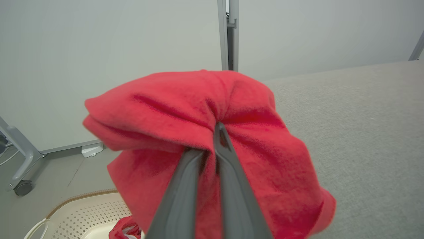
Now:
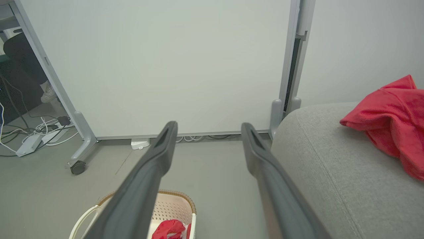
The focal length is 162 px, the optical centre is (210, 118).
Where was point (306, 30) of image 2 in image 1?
[235, 18]
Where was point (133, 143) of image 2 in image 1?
[84, 151]
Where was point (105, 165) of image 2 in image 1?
[55, 179]
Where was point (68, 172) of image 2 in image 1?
[12, 195]
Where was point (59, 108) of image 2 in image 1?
out of view
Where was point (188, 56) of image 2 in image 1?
[126, 52]
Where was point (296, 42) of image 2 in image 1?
[229, 30]
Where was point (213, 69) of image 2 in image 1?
[155, 62]
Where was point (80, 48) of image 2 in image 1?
[0, 55]
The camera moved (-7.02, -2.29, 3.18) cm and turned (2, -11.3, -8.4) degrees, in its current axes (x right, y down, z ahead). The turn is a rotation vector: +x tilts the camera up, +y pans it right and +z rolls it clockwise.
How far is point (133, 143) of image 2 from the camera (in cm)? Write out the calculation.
Same point in image 1: (84, 151)
Lens distortion: small
Corrected for the turn = (84, 151) rotated by (-2, 11.3, 8.4) degrees = (125, 138)
Disparity in x = 125 − 133 = -8 px, too small to triangulate
Estimated depth ≈ 86.8 cm
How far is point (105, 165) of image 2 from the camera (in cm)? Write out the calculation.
Same point in image 1: (55, 179)
Lens distortion: too large to triangulate
Estimated depth ≈ 78.5 cm
